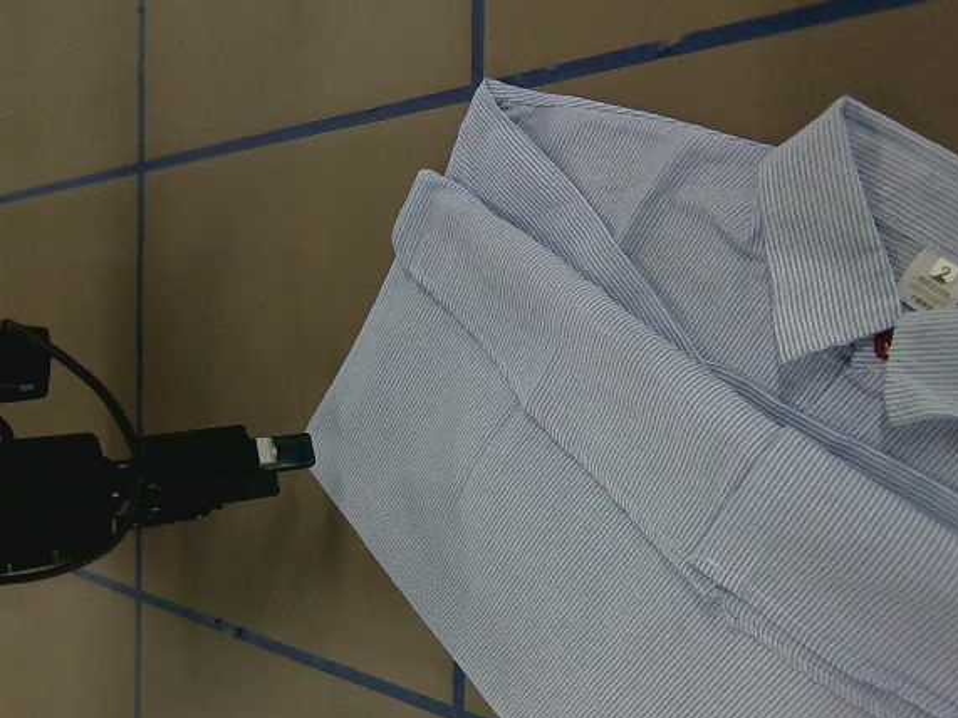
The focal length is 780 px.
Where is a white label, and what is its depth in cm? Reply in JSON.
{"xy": [933, 284], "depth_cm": 33.3}
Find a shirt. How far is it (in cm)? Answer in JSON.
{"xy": [740, 557], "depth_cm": 37.3}
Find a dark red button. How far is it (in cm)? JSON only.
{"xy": [881, 344], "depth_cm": 34.4}
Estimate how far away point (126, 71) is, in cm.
71.2
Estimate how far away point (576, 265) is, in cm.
42.9
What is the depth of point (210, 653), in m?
0.652
